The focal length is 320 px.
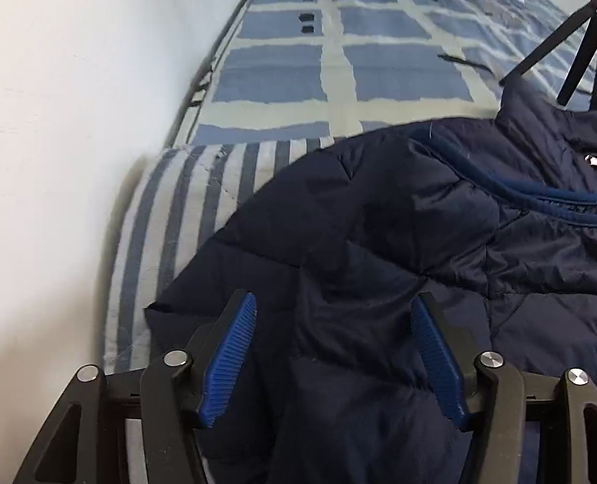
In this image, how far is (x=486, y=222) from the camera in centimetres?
15.5

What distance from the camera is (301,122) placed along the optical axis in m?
0.249

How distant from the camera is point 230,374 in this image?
0.085 meters

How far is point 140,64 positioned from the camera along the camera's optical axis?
0.221 metres

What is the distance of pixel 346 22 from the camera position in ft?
1.155

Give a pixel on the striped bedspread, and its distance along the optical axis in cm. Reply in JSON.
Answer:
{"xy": [186, 221], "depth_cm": 18.3}

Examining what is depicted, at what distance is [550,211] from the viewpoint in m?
0.156

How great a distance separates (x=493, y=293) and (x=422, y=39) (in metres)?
0.344

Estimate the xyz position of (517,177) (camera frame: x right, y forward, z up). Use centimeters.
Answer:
(14.4, 17.1, 4.1)

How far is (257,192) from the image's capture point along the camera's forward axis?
17.8cm

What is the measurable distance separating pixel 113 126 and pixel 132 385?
20.8 centimetres

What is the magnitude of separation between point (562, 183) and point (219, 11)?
19.28 inches

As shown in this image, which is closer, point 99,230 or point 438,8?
point 99,230

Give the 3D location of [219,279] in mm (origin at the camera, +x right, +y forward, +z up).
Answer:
(-41, 159, -19)

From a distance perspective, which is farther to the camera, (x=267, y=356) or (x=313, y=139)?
(x=313, y=139)

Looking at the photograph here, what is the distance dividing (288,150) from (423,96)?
0.156 meters

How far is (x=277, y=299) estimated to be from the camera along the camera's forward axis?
0.508 feet

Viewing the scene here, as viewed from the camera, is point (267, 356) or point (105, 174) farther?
point (105, 174)

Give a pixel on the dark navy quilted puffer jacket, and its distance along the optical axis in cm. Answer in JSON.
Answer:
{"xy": [432, 262], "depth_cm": 15.4}
